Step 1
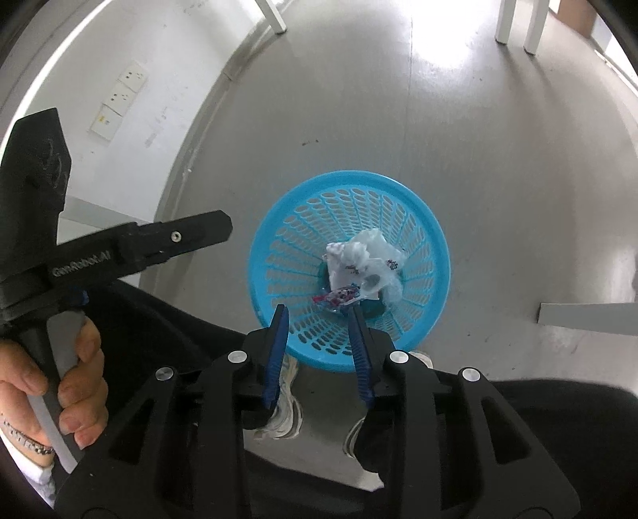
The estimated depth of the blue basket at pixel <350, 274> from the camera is 44 cm.
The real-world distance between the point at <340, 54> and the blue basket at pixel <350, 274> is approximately 76 cm.
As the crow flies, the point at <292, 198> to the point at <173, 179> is 63 cm.
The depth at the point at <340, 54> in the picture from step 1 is 63 cm.
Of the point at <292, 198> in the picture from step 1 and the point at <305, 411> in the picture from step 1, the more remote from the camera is the point at <305, 411> in the picture from step 1.
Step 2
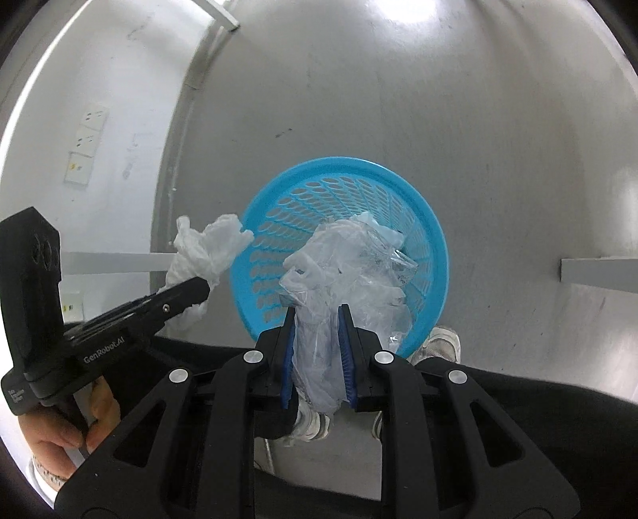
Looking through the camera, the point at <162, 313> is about 12 cm away.
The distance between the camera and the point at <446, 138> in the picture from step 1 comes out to 49 cm.
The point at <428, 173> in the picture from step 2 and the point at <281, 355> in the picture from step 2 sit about 46 cm from each other.
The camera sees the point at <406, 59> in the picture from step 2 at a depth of 42 cm.
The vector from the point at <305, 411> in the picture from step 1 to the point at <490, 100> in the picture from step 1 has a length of 92 cm.
